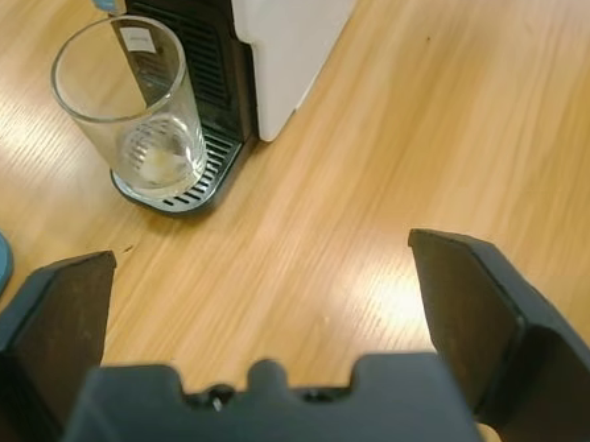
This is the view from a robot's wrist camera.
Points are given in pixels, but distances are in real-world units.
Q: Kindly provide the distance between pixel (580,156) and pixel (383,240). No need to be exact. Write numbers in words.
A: eighteen centimetres
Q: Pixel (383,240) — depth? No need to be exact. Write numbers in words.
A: thirty centimetres
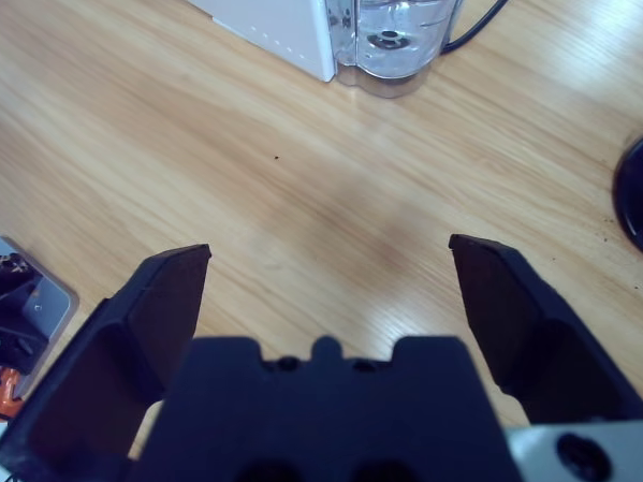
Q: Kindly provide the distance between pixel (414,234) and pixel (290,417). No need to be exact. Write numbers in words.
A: twenty-two centimetres
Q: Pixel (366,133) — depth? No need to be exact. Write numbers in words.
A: twenty-seven centimetres
